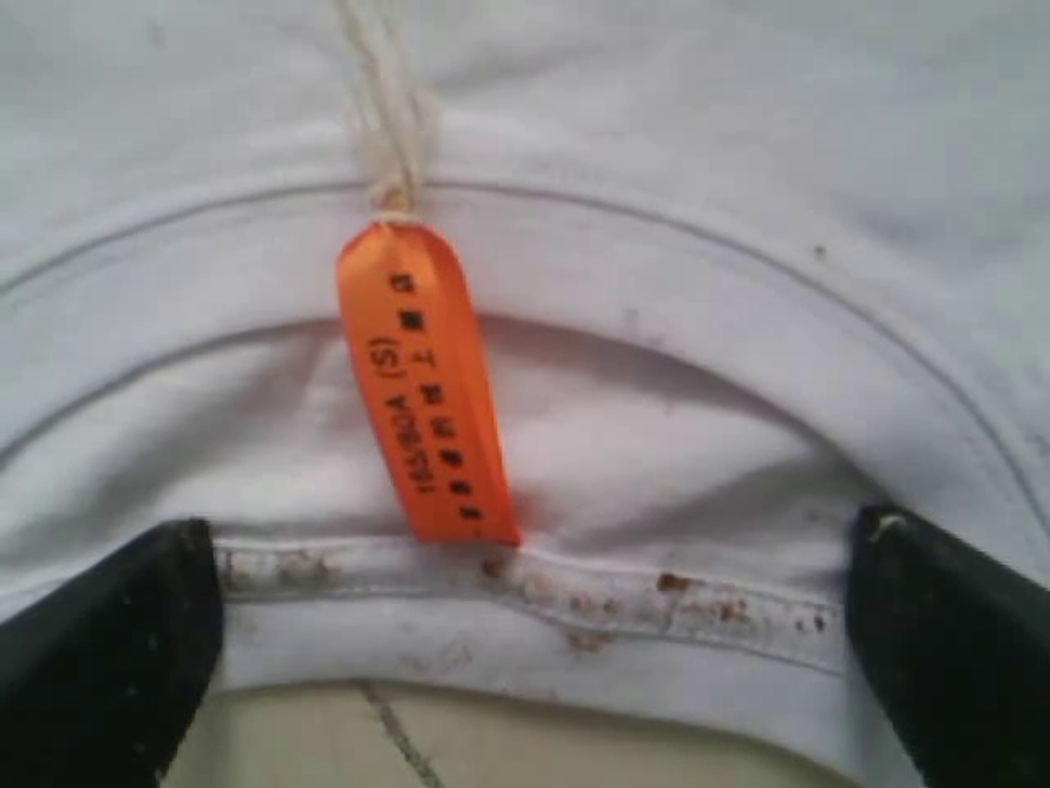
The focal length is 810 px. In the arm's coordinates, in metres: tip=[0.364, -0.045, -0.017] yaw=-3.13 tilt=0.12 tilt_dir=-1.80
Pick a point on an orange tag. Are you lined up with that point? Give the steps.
Orange tag: pixel (410, 324)
Where the gripper would land: (532, 564)
Gap right in the image ≈ -0.016 m
Gap up in the image ≈ 0.039 m
Image right, in the arm's axes = (cos(yaw), sin(yaw)) = (cos(-3.13), sin(-3.13)) = (-1.000, -0.012)
Image up, in the arm's axes = (-sin(yaw), cos(yaw)) = (0.012, -1.000)
Move = gap right × image right + gap up × image up = -0.016 × (-1.000, -0.012) + 0.039 × (0.012, -1.000) = (0.016, -0.039) m
New position = tip + move = (0.364, -0.045) + (0.016, -0.039) = (0.380, -0.084) m
Distance to move = √(0.016² + (-0.039)²) = 0.042 m
Lined up (within 0.02 m)? 0.042 ≥ 0.02, so no
